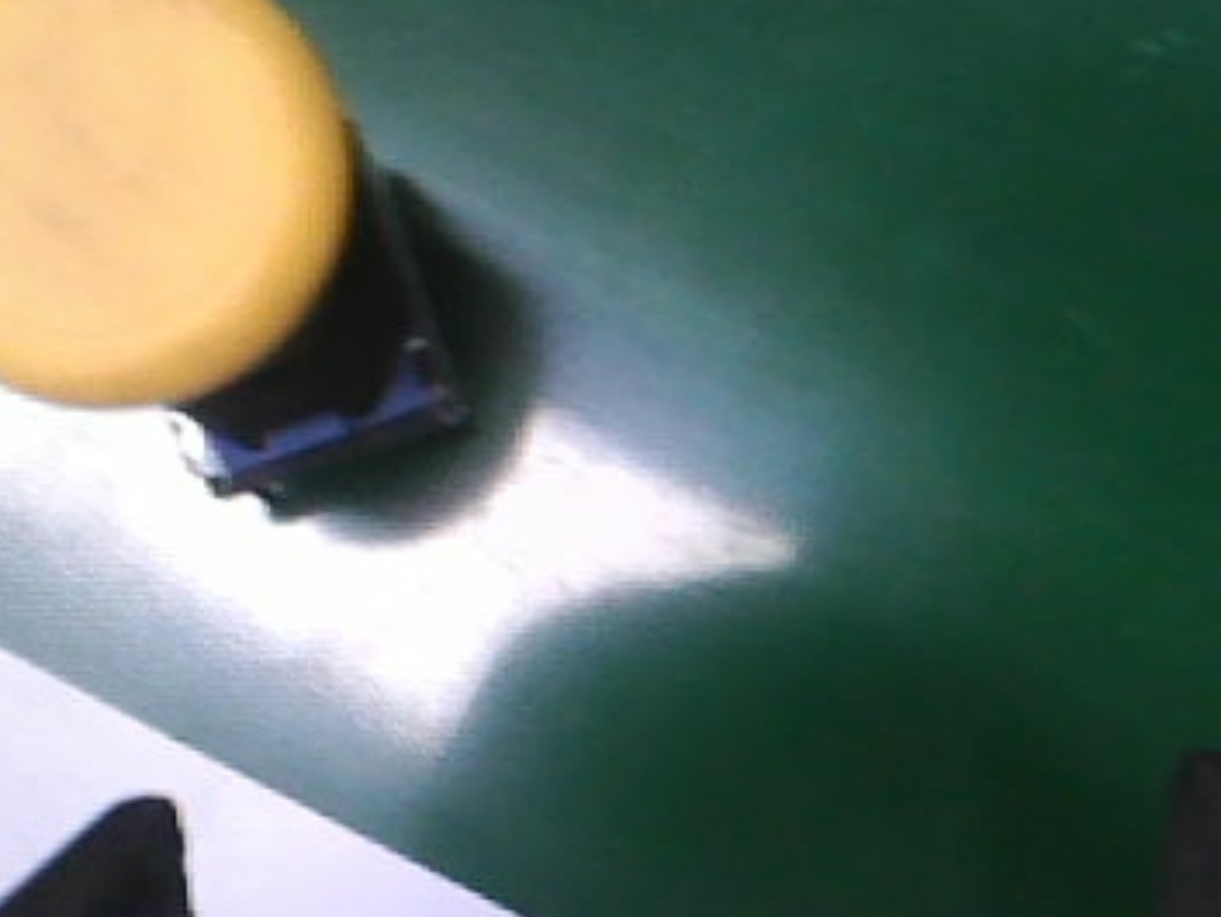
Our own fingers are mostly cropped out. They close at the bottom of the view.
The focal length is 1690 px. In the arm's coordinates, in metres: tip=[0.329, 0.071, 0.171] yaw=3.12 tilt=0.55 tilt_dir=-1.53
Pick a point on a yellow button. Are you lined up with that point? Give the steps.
Yellow button: pixel (108, 147)
Going straight down, the gripper lands at: (717, 852)
Error right in the picture ≈ -0.044 m
Error up in the picture ≈ 0.059 m
Picture right, in the arm's axes = (cos(yaw), sin(yaw)) = (cos(3.12), sin(3.12)) = (-1.000, 0.022)
Picture up, in the arm's axes = (-sin(yaw), cos(yaw)) = (-0.022, -1.000)
Move = error right * picture right + error up * picture up = -0.044 * (-1.000, 0.022) + 0.059 * (-0.022, -1.000) = (0.043, -0.060) m
New position = tip + move = (0.329, 0.071) + (0.043, -0.060) = (0.372, 0.011) m
Length of the move = sqrt(0.043^2 + (-0.060)^2) = 0.074 m
Lined up (within 0.02 m)? 0.074 >= 0.02, so no
